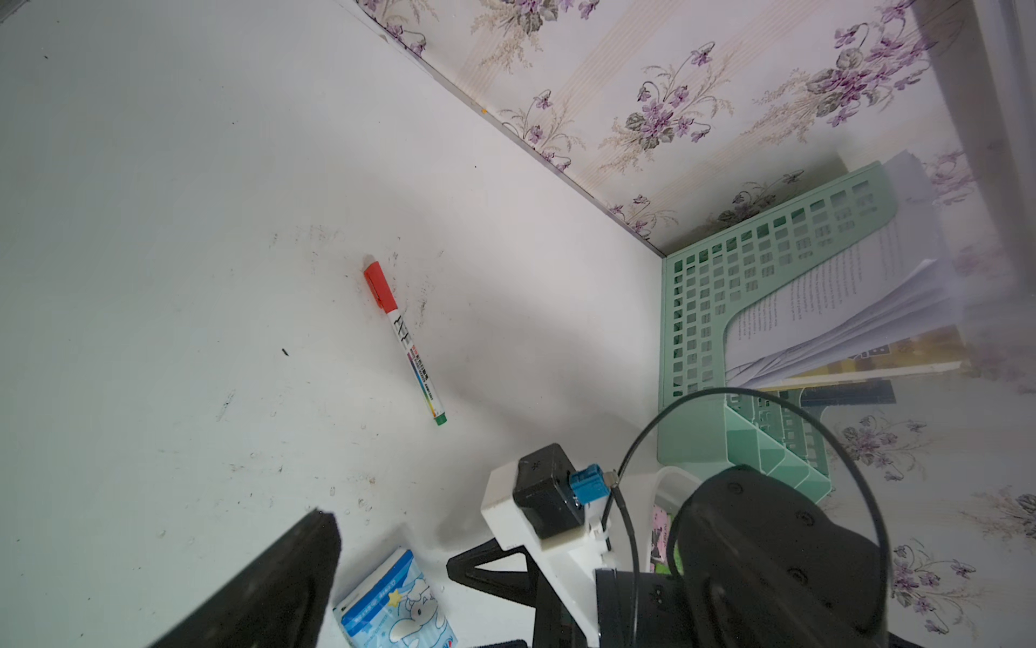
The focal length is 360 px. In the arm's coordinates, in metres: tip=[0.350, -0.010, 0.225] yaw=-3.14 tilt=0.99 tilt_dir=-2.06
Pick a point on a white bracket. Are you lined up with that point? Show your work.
White bracket: at (499, 505)
Spot straight below the gripper: (333, 489)
Error right in the image ~ 0.056 m
Error up in the image ~ -0.004 m
Image right, in the arm's axes = (cos(yaw), sin(yaw)) = (cos(-3.14), sin(-3.14)) = (-1.000, -0.002)
Image up, in the arm's axes = (-sin(yaw), cos(yaw)) = (0.002, -1.000)
Move = error right * image right + error up * image up = 0.056 * (-1.000, -0.002) + (-0.004) * (0.002, -1.000) = (-0.056, 0.004) m
Goal = tip + move = (0.350, -0.010) + (-0.056, 0.004) = (0.294, -0.006) m
Length of the move = sqrt((-0.056)**2 + 0.004**2) = 0.056 m
Lined up (within 0.02 m)? 0.056 >= 0.02, so no
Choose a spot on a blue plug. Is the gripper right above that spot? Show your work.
Blue plug: at (589, 486)
Spot straight below the gripper: (333, 489)
Error right in the image ~ 0.097 m
Error up in the image ~ 0.004 m
Image right, in the arm's axes = (cos(yaw), sin(yaw)) = (cos(-3.14), sin(-3.14)) = (-1.000, -0.002)
Image up, in the arm's axes = (-sin(yaw), cos(yaw)) = (0.002, -1.000)
Move = error right * image right + error up * image up = 0.097 * (-1.000, -0.002) + 0.004 * (0.002, -1.000) = (-0.097, -0.004) m
Goal = tip + move = (0.350, -0.010) + (-0.097, -0.004) = (0.253, -0.014) m
Length of the move = sqrt((-0.097)**2 + (-0.004)**2) = 0.097 m
Lined up (within 0.02 m)? 0.097 >= 0.02, so no
